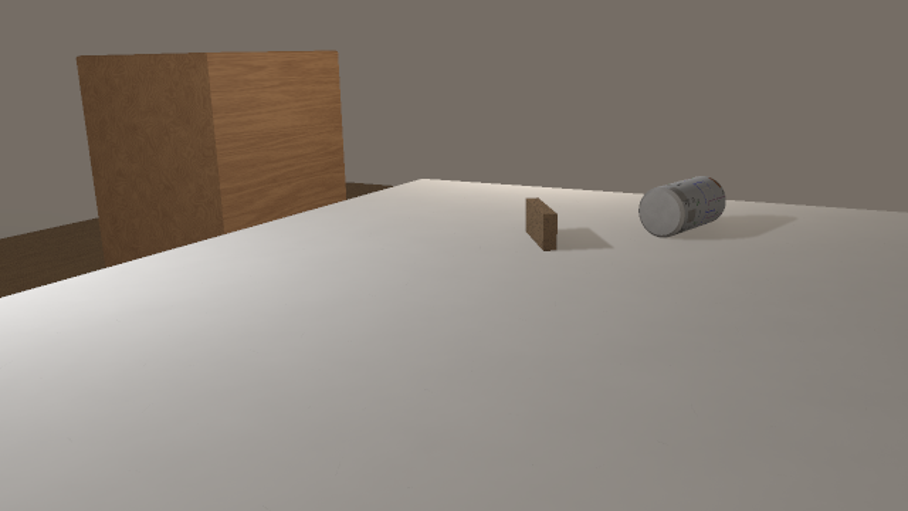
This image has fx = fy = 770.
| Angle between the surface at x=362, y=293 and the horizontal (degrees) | 0 |
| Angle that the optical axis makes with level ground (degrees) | 15 |
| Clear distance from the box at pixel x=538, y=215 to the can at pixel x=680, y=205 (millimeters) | 125 |
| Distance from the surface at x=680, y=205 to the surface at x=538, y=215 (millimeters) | 180 |
